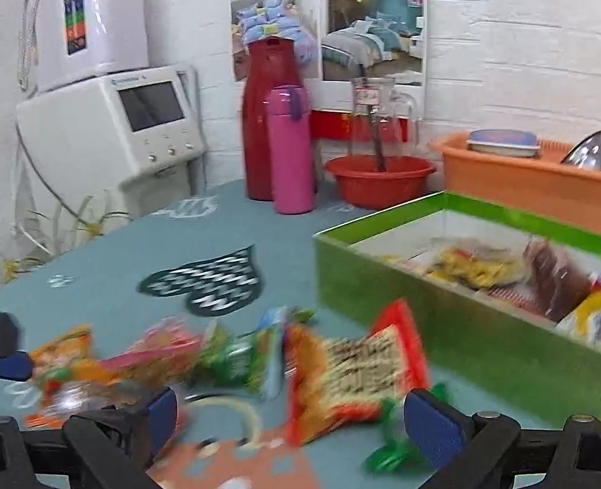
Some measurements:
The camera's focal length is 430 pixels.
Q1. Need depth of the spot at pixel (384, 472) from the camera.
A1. 21.1 centimeters

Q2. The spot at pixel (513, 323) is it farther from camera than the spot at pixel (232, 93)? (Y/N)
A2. N

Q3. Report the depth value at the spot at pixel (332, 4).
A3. 68.3 centimeters

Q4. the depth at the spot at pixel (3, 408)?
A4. 26.4 centimeters

